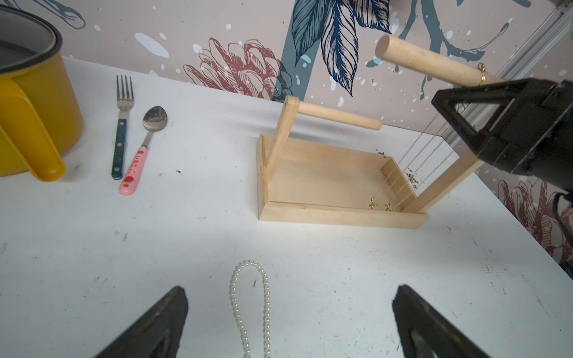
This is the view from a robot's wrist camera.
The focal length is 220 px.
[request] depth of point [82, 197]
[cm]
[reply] 26.8 centimetres.
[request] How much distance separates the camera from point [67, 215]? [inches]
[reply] 9.9 inches.
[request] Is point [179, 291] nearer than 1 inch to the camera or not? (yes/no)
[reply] No.
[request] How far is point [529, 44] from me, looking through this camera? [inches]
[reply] 22.5 inches.
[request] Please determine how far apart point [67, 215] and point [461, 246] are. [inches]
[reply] 24.2 inches.
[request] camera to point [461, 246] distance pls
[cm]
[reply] 41.5 centimetres.
